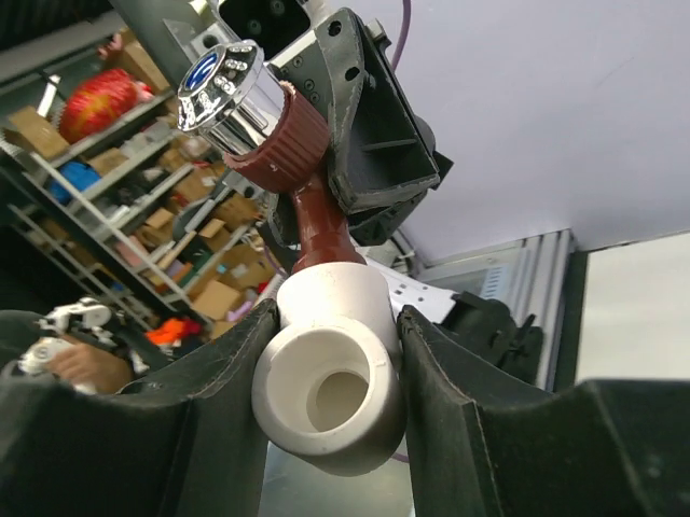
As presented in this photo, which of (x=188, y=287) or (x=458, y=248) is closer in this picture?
(x=458, y=248)

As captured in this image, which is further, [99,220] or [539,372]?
[99,220]

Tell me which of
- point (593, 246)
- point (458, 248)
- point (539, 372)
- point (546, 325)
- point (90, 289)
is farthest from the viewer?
point (90, 289)

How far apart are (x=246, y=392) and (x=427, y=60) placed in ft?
2.00

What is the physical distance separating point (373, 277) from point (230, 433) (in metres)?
0.07

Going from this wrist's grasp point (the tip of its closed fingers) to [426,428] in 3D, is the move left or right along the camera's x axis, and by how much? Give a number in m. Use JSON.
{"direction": "right", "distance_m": 0.021}

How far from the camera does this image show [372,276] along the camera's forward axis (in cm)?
13.5

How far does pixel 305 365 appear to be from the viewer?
113 millimetres

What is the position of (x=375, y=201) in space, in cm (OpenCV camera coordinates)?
(1.2, -2.3, 17.6)

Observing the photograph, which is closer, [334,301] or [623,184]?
[334,301]

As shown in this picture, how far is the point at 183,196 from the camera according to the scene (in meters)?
3.17

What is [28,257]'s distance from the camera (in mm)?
2962

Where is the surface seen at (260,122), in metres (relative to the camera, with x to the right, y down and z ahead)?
(-0.029, -0.045, 0.140)

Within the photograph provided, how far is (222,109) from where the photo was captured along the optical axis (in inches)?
5.23

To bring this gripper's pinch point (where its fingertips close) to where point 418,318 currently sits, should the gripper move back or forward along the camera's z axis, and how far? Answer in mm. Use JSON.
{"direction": "back", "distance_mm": 25}

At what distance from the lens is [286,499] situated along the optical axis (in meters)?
0.62

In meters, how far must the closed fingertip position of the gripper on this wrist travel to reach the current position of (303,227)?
0.03

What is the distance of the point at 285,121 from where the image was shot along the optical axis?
144 millimetres

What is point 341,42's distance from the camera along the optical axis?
207 millimetres

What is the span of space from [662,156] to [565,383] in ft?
1.09

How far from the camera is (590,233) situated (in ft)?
2.21

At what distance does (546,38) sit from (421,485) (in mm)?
579

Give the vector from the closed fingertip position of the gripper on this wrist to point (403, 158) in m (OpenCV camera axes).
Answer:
(0.031, -0.067, 0.059)

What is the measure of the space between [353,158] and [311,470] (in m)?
0.59

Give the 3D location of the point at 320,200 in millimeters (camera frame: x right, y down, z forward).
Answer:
(-9, -21, 154)

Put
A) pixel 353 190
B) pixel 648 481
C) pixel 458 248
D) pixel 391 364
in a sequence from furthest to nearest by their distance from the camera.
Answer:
pixel 458 248
pixel 353 190
pixel 391 364
pixel 648 481

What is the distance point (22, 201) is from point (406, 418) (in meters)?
3.50
